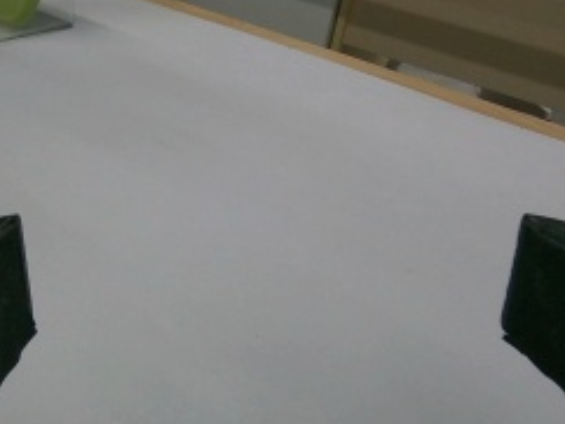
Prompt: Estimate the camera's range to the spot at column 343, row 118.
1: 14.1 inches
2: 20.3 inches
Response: 1

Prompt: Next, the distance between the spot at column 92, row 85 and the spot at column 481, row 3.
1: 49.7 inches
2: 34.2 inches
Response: 1

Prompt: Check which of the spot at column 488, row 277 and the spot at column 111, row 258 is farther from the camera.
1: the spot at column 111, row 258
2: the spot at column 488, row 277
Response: 2

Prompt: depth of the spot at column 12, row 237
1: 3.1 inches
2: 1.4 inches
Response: 1

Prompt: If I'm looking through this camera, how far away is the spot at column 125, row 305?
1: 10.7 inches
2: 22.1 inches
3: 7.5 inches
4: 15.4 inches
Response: 3

